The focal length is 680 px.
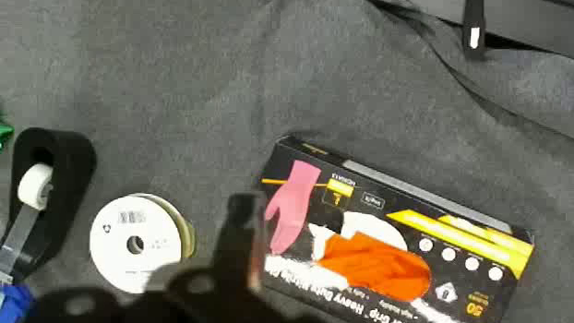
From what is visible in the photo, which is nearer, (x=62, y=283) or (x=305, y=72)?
(x=305, y=72)

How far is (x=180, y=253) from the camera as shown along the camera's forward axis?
27.17 inches

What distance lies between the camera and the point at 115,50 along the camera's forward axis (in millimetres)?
708

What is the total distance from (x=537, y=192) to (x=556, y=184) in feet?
0.058

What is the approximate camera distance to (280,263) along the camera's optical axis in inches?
24.46

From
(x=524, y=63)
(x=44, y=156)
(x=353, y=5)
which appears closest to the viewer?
(x=524, y=63)

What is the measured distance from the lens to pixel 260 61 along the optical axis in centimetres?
66.9

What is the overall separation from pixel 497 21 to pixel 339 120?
173 mm

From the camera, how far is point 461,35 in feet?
1.978

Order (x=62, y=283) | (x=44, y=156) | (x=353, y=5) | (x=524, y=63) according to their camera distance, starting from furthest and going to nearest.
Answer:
(x=62, y=283)
(x=44, y=156)
(x=353, y=5)
(x=524, y=63)

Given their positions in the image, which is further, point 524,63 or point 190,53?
point 190,53

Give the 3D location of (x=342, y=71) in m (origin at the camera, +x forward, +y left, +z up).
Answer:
(0.647, -0.054, 0.087)

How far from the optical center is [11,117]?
74.7 centimetres

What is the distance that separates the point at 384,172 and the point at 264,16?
193 mm

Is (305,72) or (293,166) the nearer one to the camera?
(293,166)

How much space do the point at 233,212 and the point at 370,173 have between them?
1.527 ft

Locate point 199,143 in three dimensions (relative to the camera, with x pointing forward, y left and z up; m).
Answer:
(0.694, 0.088, 0.018)

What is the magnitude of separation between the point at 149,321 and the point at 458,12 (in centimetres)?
55.2

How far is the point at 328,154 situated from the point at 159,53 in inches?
8.27

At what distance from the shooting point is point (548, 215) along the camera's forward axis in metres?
0.603

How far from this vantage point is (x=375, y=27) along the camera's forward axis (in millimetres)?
632

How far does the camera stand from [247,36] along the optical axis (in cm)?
67.0

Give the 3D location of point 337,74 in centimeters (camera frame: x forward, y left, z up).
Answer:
(64.9, -4.9, 8.4)
